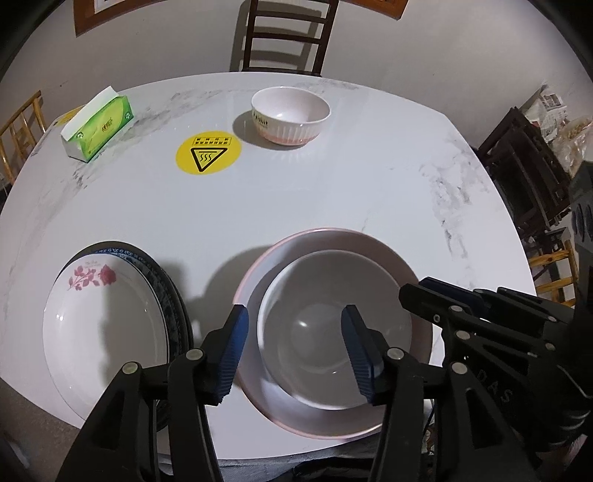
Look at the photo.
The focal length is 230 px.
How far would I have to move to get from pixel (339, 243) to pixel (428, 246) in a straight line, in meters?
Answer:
0.199 meters
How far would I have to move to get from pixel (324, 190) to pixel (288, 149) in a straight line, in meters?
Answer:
0.089 meters
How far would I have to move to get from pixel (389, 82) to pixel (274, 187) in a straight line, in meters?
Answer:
1.260 meters
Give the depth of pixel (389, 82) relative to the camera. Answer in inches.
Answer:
Depth: 37.8 inches.
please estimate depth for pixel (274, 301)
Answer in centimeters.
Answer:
Pixel (274, 301) sits about 15.8 centimeters away.
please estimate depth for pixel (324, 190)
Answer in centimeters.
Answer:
About 29.3 centimeters from the camera.
